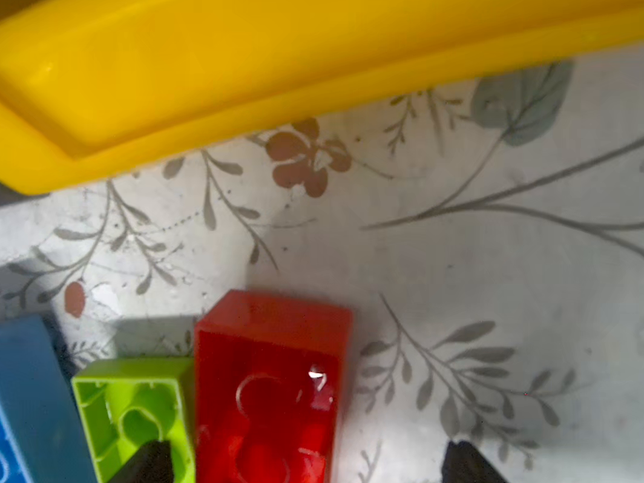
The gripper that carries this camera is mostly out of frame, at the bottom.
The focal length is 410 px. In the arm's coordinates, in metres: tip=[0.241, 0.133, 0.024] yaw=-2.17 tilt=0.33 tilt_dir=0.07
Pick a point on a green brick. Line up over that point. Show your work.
Green brick: at (131, 405)
Going straight down, the gripper lands at: (314, 465)
Error right in the image ≈ -0.052 m
Error up in the image ≈ 0.003 m
Image right, in the arm's axes = (cos(yaw), sin(yaw)) = (cos(-2.17), sin(-2.17)) = (-0.564, -0.826)
Image up, in the arm's axes = (-sin(yaw), cos(yaw)) = (0.826, -0.564)
Move = error right · image right + error up · image up = -0.052 · (-0.564, -0.826) + 0.003 · (0.826, -0.564) = (0.032, 0.041) m
Goal = tip + move = (0.241, 0.133) + (0.032, 0.041) = (0.273, 0.174) m
Distance to move = √(0.032² + 0.041²) = 0.052 m
Already lined up (within 0.02 m)? 0.052 ≥ 0.02, so no
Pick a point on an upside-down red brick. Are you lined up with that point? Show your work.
Upside-down red brick: at (263, 430)
Going straight down, the gripper lands at: (314, 465)
Error right in the image ≈ -0.011 m
Error up in the image ≈ 0.011 m
Image right, in the arm's axes = (cos(yaw), sin(yaw)) = (cos(-2.17), sin(-2.17)) = (-0.564, -0.826)
Image up, in the arm's axes = (-sin(yaw), cos(yaw)) = (0.826, -0.564)
Move = error right · image right + error up · image up = -0.011 · (-0.564, -0.826) + 0.011 · (0.826, -0.564) = (0.015, 0.003) m
Goal = tip + move = (0.241, 0.133) + (0.015, 0.003) = (0.256, 0.136) m
Distance to move = √(0.015² + 0.003²) = 0.015 m
Lined up (within 0.02 m)? 0.015 < 0.02, so yes
